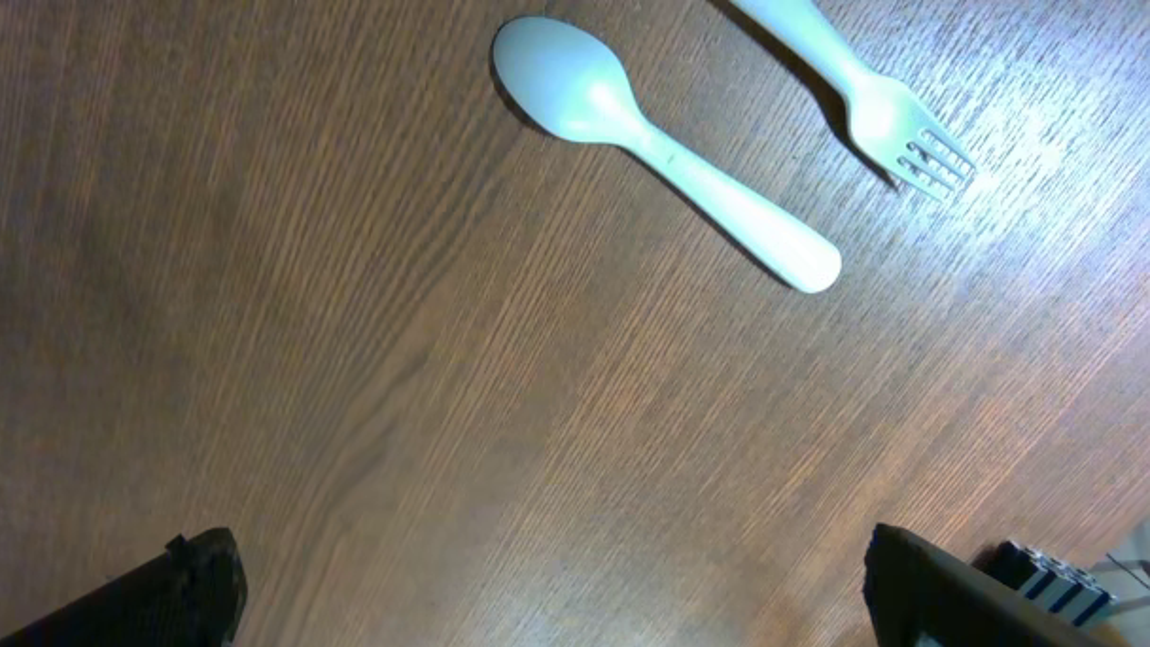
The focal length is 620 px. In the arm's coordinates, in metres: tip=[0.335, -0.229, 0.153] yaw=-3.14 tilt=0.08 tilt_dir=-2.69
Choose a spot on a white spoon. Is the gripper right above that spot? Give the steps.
White spoon: at (564, 76)
Going straight down, the gripper lands at: (511, 270)
Gap right in the image: about 0.018 m
Gap up in the image: about 0.072 m
Image right, in the arm's axes = (cos(yaw), sin(yaw)) = (cos(-3.14), sin(-3.14)) = (-1.000, -0.002)
Image up, in the arm's axes = (-sin(yaw), cos(yaw)) = (0.002, -1.000)
Move = gap right * image right + gap up * image up = 0.018 * (-1.000, -0.002) + 0.072 * (0.002, -1.000) = (-0.018, -0.072) m
Goal = tip + move = (0.335, -0.229) + (-0.018, -0.072) = (0.317, -0.301) m
Distance to move = sqrt((-0.018)^2 + (-0.072)^2) = 0.074 m
Lined up (within 0.02 m)? 0.074 >= 0.02, so no
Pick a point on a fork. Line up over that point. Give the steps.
Fork: at (895, 131)
Going straight down, the gripper lands at: (511, 270)
Gap right in the image: about 0.143 m
Gap up in the image: about 0.054 m
Image right, in the arm's axes = (cos(yaw), sin(yaw)) = (cos(-3.14), sin(-3.14)) = (-1.000, -0.002)
Image up, in the arm's axes = (-sin(yaw), cos(yaw)) = (0.002, -1.000)
Move = gap right * image right + gap up * image up = 0.143 * (-1.000, -0.002) + 0.054 * (0.002, -1.000) = (-0.143, -0.054) m
Goal = tip + move = (0.335, -0.229) + (-0.143, -0.054) = (0.192, -0.283) m
Distance to move = sqrt((-0.143)^2 + (-0.054)^2) = 0.153 m
Lined up before moving (within 0.02 m)? 0.153 >= 0.02, so no
